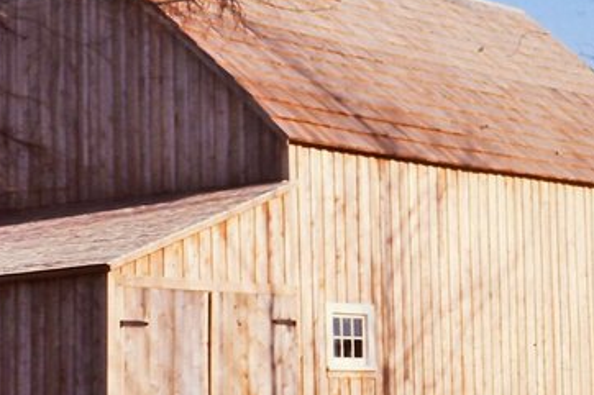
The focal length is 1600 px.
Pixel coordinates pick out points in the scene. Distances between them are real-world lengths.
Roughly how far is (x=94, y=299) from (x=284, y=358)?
8.75 ft

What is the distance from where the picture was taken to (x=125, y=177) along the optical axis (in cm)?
2057

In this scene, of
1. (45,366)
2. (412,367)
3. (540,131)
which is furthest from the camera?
(540,131)

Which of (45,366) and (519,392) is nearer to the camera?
(45,366)

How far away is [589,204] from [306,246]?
19.1ft

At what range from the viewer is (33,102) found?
863 inches

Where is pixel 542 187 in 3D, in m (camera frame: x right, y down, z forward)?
(3.37, -0.14, 21.91)

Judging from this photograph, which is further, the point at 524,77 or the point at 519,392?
the point at 524,77

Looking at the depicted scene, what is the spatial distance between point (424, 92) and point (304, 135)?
4184 mm

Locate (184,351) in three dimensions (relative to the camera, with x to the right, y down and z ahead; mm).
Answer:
(-1177, 1616, 16804)

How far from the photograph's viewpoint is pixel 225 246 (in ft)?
57.2

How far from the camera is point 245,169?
1891 centimetres

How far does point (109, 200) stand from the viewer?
67.5 feet

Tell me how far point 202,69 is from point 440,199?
3470mm

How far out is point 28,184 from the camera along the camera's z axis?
72.3ft

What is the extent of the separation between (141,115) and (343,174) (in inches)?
115

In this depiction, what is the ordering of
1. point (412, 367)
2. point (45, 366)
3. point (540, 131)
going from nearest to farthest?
1. point (45, 366)
2. point (412, 367)
3. point (540, 131)

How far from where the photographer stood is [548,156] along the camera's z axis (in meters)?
22.4

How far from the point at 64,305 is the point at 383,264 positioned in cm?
457

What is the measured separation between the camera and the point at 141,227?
17.6 metres

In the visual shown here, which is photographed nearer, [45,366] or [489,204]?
[45,366]

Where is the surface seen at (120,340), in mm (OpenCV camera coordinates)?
(-1774, 1438, 16180)

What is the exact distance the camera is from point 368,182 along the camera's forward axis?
1943 centimetres
